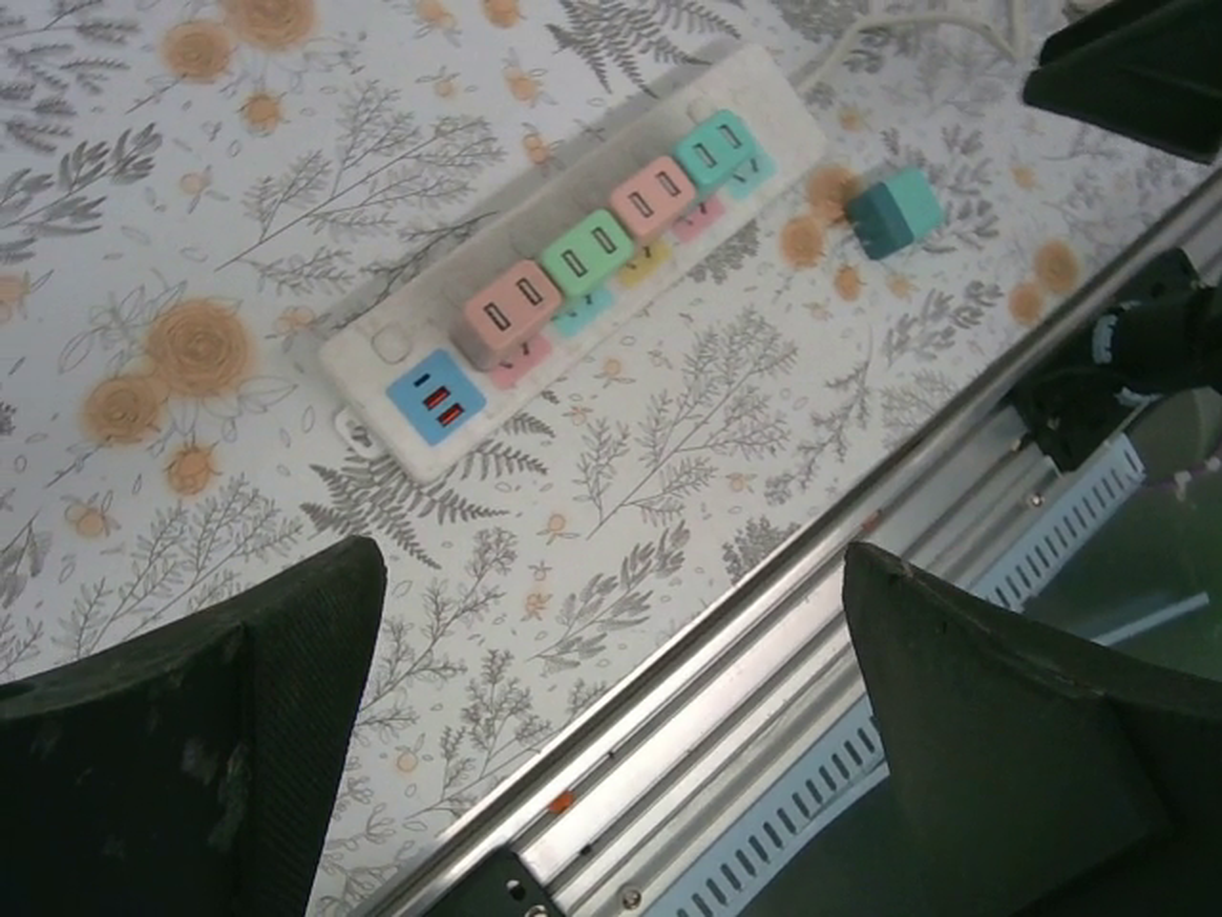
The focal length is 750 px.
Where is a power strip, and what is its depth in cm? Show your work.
Pixel: (396, 348)
Endpoints: (533, 194), (627, 320)
Apparent size = √((627 − 533)² + (320 − 194)²) = 157 px
Physical size ≈ 7.7 cm
Depth = focal length × physical size / apparent size = 750 × 7.7 / 157 = 36.8 cm
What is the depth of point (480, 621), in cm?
37.4
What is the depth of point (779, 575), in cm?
42.9
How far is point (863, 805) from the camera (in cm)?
43.5
